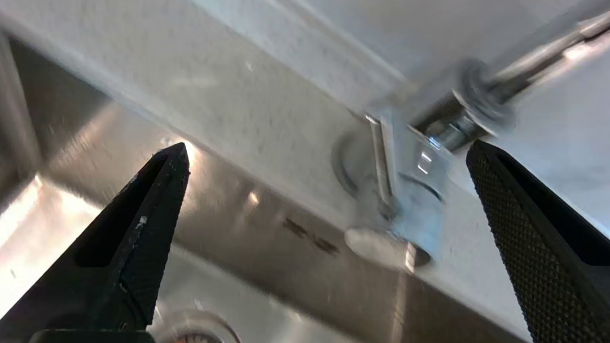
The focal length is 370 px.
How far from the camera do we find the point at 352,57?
0.298 metres

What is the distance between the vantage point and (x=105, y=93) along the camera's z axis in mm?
227

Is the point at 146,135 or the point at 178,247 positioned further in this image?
the point at 178,247

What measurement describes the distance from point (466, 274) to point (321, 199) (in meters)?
0.135

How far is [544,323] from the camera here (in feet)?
0.265

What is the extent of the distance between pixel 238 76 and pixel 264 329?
269 millimetres

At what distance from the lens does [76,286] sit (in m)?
0.069

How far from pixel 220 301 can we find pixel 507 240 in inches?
13.43

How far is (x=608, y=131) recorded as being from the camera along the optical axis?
0.335 m

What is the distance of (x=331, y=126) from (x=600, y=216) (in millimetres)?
345

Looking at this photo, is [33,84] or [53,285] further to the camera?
[33,84]

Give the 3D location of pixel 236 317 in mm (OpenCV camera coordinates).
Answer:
(-73, 154, 384)

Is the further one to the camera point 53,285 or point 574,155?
point 574,155

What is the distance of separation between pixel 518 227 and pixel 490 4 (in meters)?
0.238

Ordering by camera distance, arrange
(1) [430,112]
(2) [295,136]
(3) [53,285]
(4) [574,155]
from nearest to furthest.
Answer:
1. (3) [53,285]
2. (1) [430,112]
3. (2) [295,136]
4. (4) [574,155]

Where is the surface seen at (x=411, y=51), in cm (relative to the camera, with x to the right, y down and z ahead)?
(8.8, -9.9, 30.3)

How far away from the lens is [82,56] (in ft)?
0.711

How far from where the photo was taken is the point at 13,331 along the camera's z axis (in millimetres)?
62

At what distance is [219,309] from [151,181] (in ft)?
1.045

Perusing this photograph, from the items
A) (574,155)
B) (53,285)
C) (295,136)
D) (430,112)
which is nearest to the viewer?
(53,285)

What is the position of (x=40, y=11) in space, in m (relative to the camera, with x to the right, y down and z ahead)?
(-0.160, -0.097, 0.216)

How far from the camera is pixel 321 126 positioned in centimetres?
28.8

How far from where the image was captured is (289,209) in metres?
0.263
